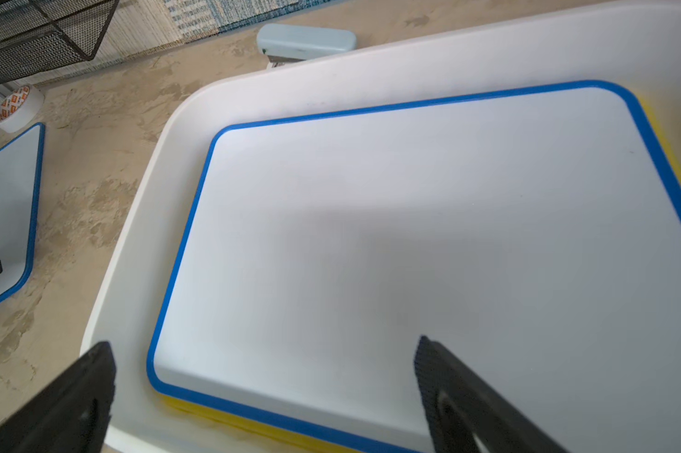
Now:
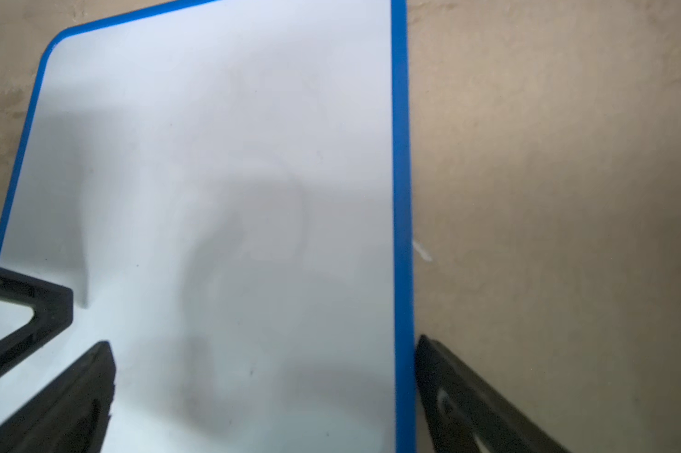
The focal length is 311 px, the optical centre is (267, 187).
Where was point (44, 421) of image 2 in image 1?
on the gripper
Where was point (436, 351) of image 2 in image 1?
on the gripper
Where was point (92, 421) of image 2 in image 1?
on the gripper
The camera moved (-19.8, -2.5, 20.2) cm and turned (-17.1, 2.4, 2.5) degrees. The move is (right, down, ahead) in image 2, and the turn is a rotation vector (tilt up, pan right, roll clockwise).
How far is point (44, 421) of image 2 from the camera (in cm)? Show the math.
Same point in image 1: it moves with the camera, so can't triangulate
Depth ≈ 6.7 cm
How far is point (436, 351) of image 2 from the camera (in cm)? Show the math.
Same point in image 1: it moves with the camera, so can't triangulate
Depth ≈ 8.6 cm
